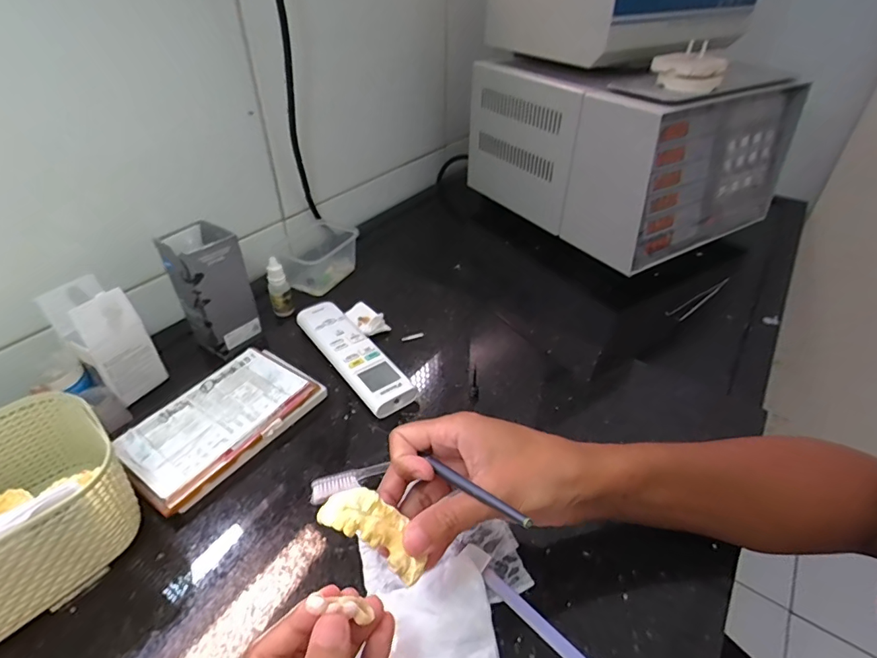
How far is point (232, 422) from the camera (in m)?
0.404
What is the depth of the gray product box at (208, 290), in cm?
49.8
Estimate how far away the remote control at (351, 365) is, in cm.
48.6
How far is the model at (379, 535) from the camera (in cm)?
26.4
